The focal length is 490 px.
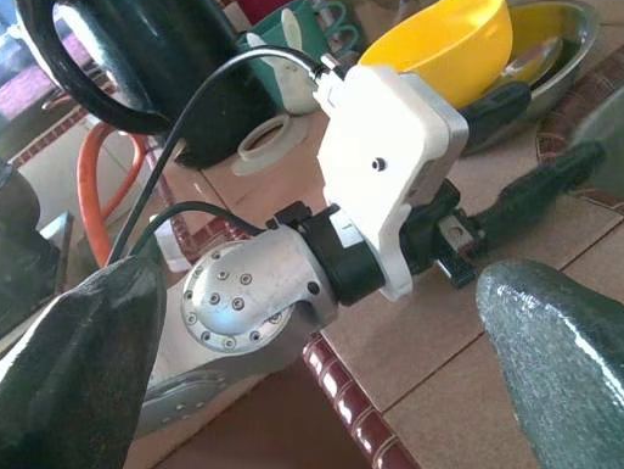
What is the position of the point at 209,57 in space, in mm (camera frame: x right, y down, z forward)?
(-113, -193, 536)

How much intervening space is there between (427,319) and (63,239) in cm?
70.9

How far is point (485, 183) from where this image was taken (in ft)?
0.970

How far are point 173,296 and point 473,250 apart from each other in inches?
5.76

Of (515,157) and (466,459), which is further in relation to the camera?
(515,157)

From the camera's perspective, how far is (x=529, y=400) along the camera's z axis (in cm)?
8.4

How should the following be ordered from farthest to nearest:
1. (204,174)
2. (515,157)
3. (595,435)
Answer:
(204,174) → (515,157) → (595,435)

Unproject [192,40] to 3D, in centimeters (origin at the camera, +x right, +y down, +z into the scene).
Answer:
(-12.8, -20.8, 52.3)

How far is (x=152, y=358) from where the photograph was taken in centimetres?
9.0

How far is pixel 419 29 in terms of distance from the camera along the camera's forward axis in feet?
1.286

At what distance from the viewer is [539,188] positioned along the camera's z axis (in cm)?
24.3

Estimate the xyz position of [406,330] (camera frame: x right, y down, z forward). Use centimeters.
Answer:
(4.7, 4.9, 24.8)

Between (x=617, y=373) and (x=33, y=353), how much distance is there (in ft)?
0.247

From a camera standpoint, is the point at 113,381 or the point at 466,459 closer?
the point at 113,381

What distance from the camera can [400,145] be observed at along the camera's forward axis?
7.17 inches

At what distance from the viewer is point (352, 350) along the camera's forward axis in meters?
0.258

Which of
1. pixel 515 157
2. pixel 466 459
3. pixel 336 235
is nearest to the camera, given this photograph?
pixel 466 459

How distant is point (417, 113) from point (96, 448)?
0.484 feet

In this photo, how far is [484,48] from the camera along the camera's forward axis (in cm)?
31.9

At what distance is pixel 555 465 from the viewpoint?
0.078 metres

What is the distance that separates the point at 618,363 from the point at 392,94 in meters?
0.136

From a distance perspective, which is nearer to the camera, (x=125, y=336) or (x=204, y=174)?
(x=125, y=336)

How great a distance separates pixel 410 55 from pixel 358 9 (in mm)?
138
